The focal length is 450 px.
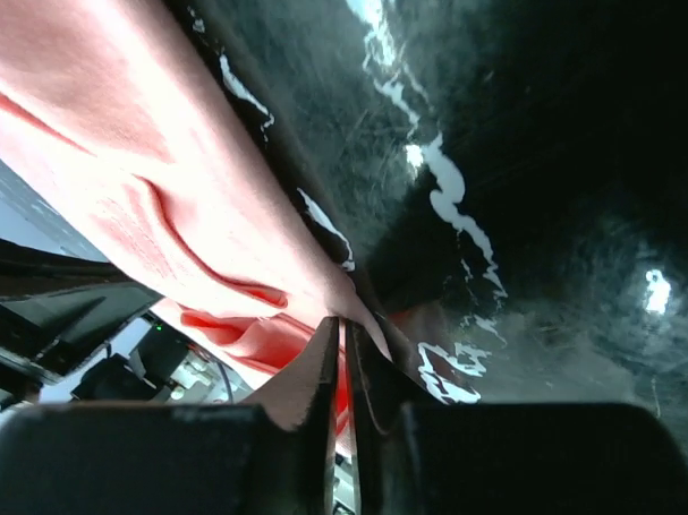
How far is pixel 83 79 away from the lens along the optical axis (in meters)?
0.092

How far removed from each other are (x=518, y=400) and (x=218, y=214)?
3.80 inches

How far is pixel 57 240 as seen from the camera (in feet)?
2.089

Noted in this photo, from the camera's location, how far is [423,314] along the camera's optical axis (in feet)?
0.375

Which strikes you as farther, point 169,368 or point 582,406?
point 169,368

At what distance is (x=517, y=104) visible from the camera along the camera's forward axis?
0.169ft

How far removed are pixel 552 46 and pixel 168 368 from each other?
61.7 cm

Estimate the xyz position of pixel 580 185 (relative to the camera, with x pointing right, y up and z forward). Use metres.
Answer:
(0.030, 0.009, 0.055)

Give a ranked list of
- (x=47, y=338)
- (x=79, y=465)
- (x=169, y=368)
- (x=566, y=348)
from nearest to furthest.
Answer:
(x=79, y=465) → (x=566, y=348) → (x=47, y=338) → (x=169, y=368)

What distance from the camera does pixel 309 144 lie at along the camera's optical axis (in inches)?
3.22

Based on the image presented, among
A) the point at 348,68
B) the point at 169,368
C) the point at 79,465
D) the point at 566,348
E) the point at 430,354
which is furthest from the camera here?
the point at 169,368

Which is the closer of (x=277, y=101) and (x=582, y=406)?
(x=582, y=406)

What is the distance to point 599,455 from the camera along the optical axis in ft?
0.103

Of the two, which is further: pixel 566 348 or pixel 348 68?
pixel 566 348

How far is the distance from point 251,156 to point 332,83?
3.0 cm

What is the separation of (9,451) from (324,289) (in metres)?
0.088

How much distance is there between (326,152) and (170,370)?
576mm

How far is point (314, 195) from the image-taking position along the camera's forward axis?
9.6 cm

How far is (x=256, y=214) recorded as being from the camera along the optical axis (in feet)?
0.328

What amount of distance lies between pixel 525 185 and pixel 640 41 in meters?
0.023

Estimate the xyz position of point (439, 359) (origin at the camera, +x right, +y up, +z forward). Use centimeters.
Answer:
(2.9, -3.1, 13.4)

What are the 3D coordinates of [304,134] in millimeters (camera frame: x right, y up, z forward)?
(-7, 22, 81)

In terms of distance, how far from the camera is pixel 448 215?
0.248 feet
